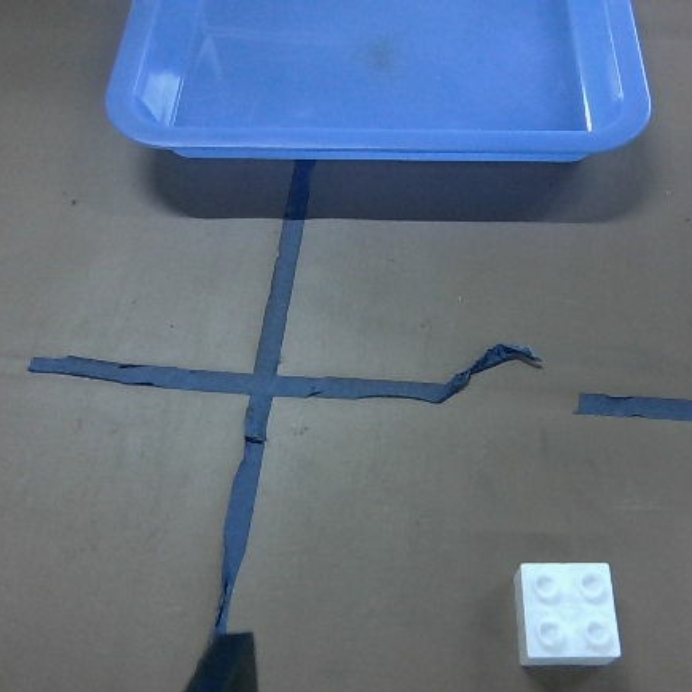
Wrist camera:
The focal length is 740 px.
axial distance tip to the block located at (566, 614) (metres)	0.087
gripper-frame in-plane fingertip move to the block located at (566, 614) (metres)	0.036 to the right / 0.030 down
